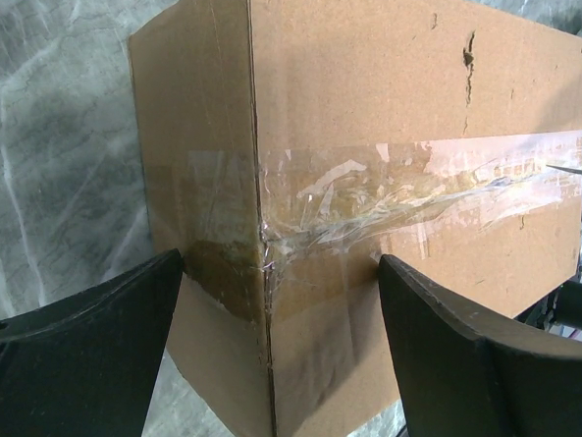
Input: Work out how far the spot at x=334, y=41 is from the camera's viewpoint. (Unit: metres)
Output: 0.115 m
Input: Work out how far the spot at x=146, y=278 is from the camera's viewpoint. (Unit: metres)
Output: 0.115 m
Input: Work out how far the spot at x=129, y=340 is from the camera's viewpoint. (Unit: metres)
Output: 0.104 m
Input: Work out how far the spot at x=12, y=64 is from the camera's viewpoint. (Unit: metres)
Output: 0.150 m
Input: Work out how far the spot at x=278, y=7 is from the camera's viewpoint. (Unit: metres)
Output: 0.103 m
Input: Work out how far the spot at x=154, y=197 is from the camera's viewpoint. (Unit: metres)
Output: 0.177 m
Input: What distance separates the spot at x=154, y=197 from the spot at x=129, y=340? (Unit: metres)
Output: 0.087 m
